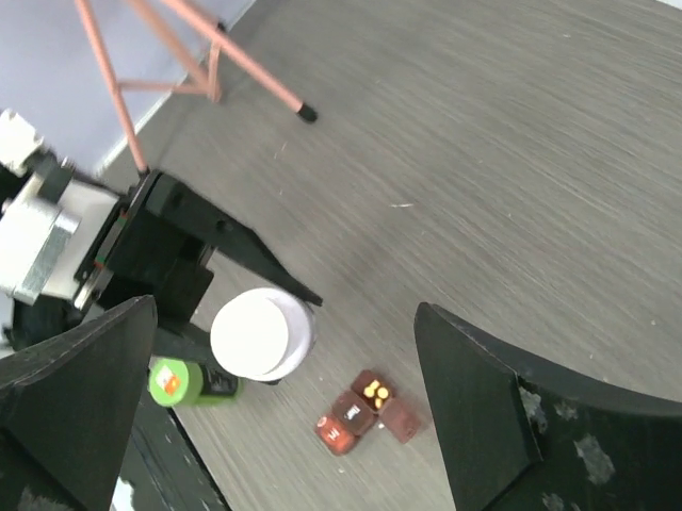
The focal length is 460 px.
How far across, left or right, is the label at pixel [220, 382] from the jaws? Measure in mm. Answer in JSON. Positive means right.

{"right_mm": -75}

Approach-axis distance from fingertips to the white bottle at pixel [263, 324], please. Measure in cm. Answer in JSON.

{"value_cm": 3.4}

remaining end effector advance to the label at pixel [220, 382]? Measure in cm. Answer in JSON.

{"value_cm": 13.3}

